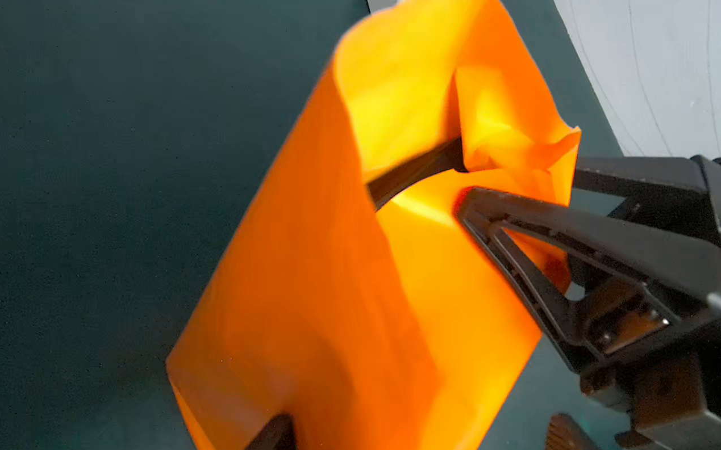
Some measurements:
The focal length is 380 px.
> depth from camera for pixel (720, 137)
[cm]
It's 45.5 cm away.
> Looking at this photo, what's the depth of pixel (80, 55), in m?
0.229 m, roughly.
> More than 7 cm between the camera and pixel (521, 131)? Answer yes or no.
yes
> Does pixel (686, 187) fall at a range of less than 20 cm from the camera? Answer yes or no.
yes
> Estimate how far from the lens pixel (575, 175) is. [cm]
Pixel (575, 175) sits about 12.7 cm away.
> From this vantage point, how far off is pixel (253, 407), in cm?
11.0 cm, roughly.
